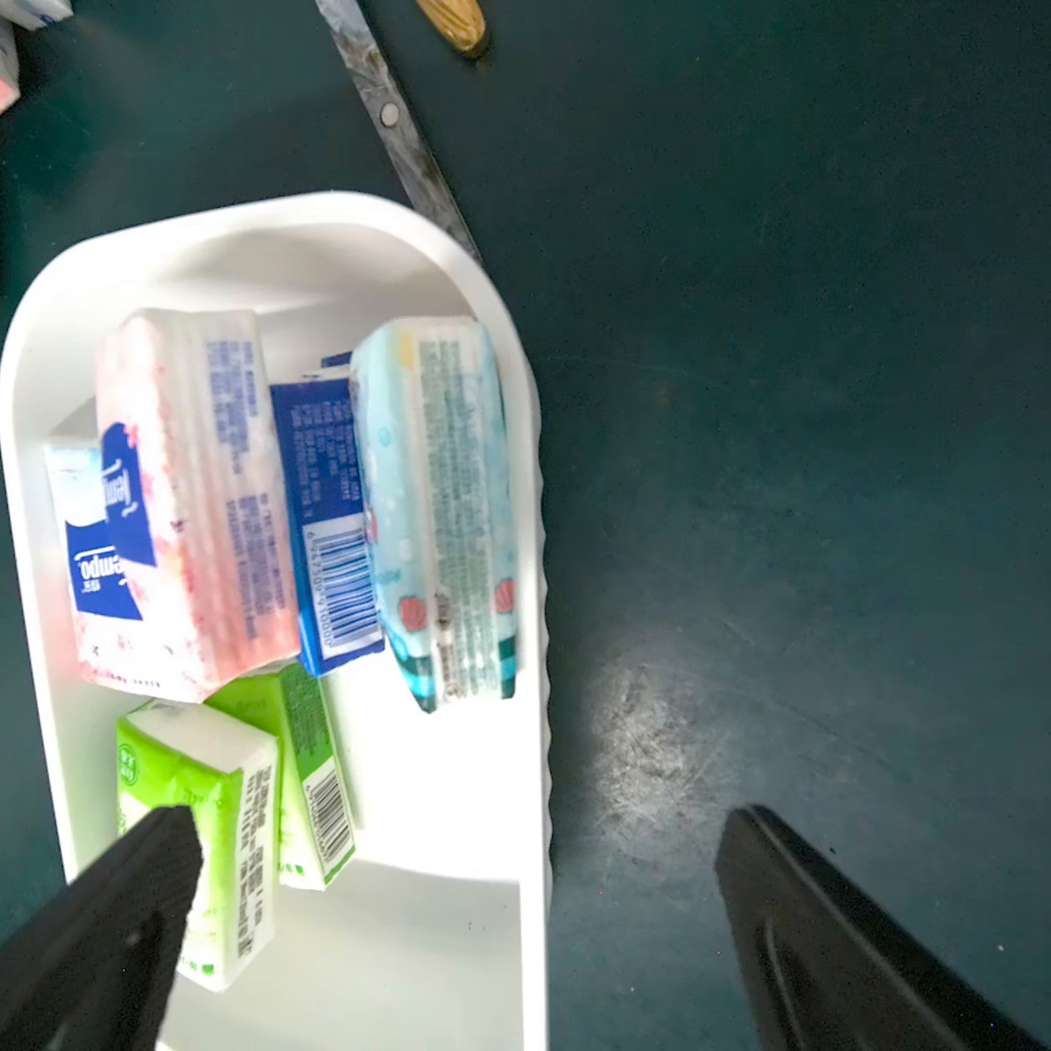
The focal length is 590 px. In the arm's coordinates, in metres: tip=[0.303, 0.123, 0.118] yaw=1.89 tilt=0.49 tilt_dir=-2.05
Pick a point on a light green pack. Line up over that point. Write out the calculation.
Light green pack: pixel (278, 702)
Going straight down, the gripper lands at: (532, 726)
Gap right in the image: about -0.098 m
Gap up in the image: about -0.025 m, after correcting for the viewing angle (in raw pixels, the point is above the landing spot)
Image right, in the arm's axes = (cos(yaw), sin(yaw)) = (cos(1.89), sin(1.89)) = (-0.314, 0.949)
Image up, in the arm's axes = (-sin(yaw), cos(yaw)) = (-0.949, -0.314)
Move = gap right * image right + gap up * image up = -0.098 * (-0.314, 0.949) + (-0.025) * (-0.949, -0.314) = (0.054, -0.085) m
Target = tip + move = (0.303, 0.123) + (0.054, -0.085) = (0.357, 0.038) m
Length of the move = sqrt(0.054^2 + (-0.085)^2) = 0.101 m
Lined up before the move (within 0.02 m)? 0.101 >= 0.02, so no
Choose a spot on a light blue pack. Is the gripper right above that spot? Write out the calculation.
Light blue pack: pixel (424, 370)
Going straight down, the gripper lands at: (532, 726)
Gap right in the image: about -0.019 m
Gap up in the image: about 0.075 m
Image right, in the arm's axes = (cos(yaw), sin(yaw)) = (cos(1.89), sin(1.89)) = (-0.314, 0.949)
Image up, in the arm's axes = (-sin(yaw), cos(yaw)) = (-0.949, -0.314)
Move = gap right * image right + gap up * image up = -0.019 * (-0.314, 0.949) + 0.075 * (-0.949, -0.314) = (-0.065, -0.042) m
Target = tip + move = (0.303, 0.123) + (-0.065, -0.042) = (0.238, 0.081) m
Length of the move = sqrt((-0.065)^2 + (-0.042)^2) = 0.077 m
Lined up (within 0.02 m)? 0.077 >= 0.02, so no
